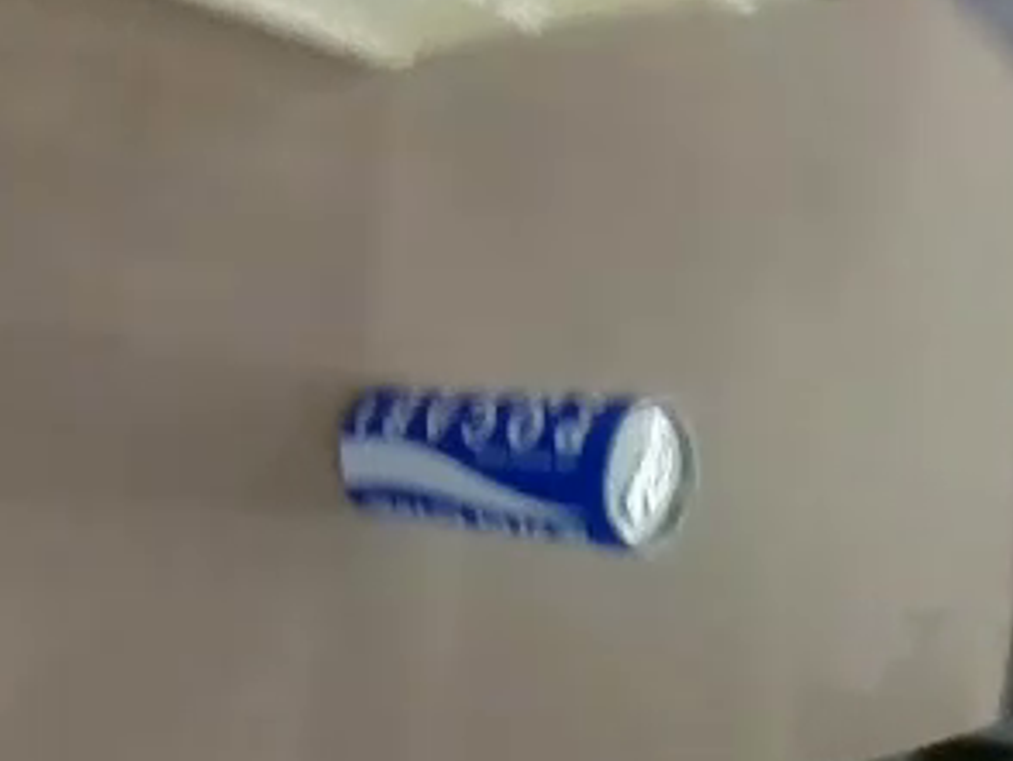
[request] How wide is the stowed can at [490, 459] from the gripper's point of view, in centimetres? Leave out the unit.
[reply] 4.6
